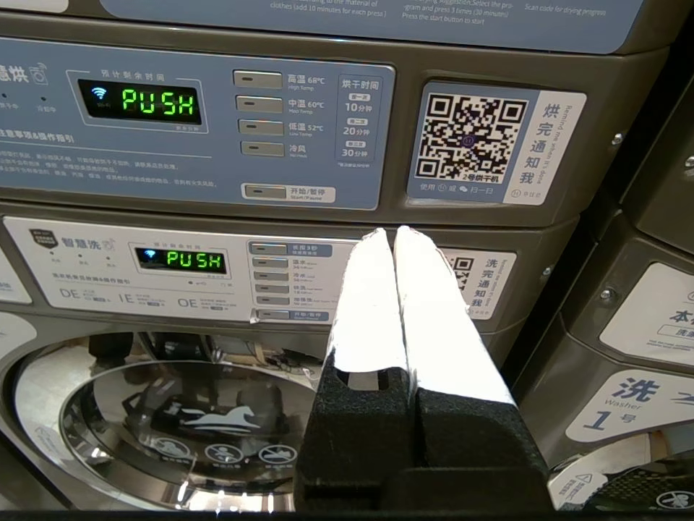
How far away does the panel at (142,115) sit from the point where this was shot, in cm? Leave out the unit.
29.1

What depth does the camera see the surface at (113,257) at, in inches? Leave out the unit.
15.0

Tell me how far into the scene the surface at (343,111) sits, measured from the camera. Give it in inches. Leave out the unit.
11.3

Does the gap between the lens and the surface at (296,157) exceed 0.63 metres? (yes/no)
no

